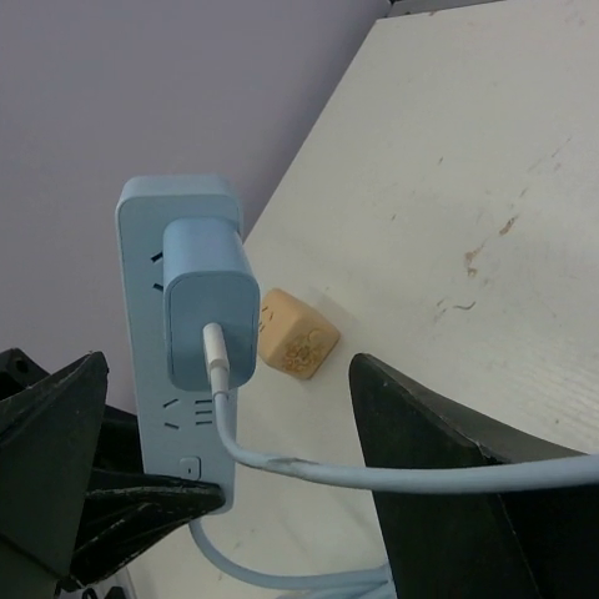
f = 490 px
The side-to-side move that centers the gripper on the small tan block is 0.05m to the right.
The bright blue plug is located 0.03m from the end effector's fingertips.
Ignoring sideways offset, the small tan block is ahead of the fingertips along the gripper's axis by 0.17m.
